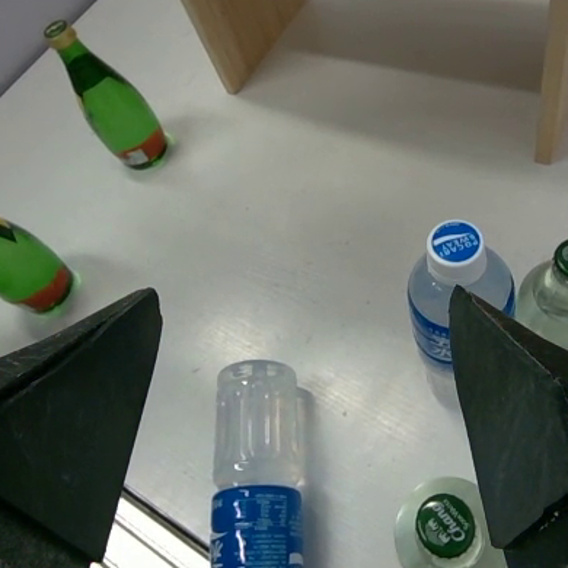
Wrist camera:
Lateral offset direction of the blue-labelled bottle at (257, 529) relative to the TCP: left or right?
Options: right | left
left

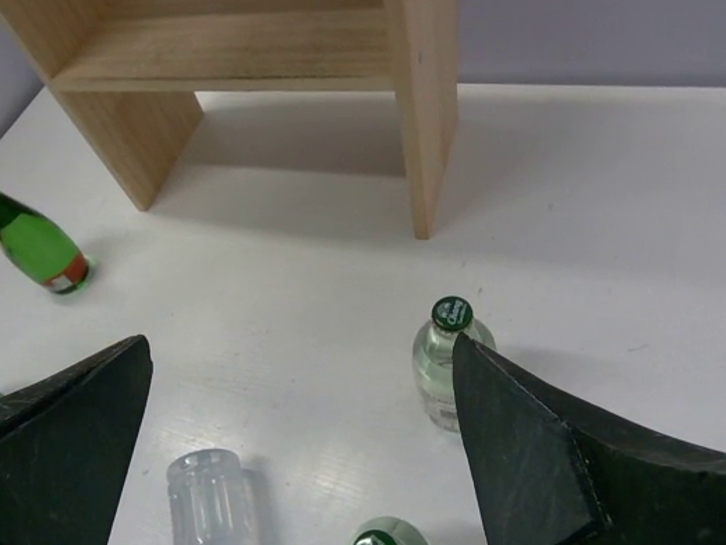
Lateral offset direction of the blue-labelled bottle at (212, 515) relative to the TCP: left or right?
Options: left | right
left

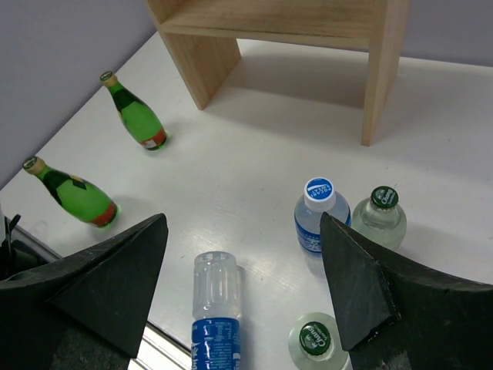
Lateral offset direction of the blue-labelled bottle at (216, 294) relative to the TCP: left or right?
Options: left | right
left

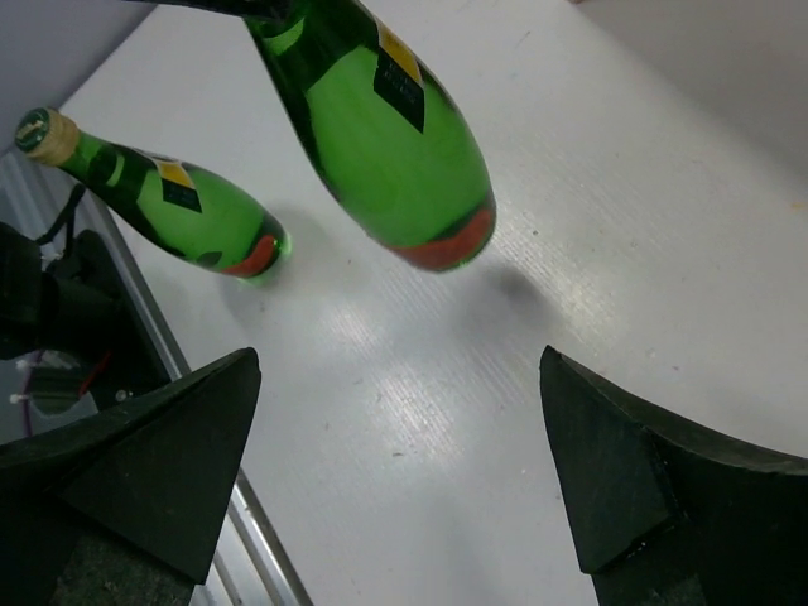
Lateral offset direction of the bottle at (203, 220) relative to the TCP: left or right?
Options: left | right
left

